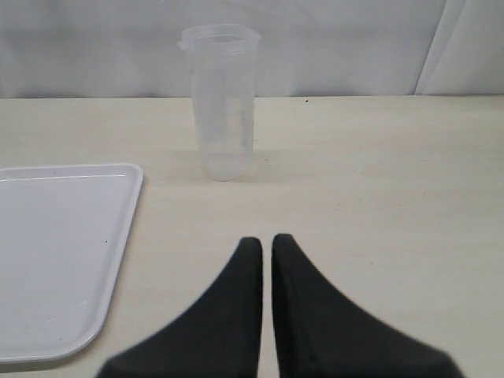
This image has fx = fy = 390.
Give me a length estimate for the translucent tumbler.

Approximately 7.3 inches.

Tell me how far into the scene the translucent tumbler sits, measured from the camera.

Approximately 17.3 inches.

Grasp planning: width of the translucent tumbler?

Approximately 2.8 inches.

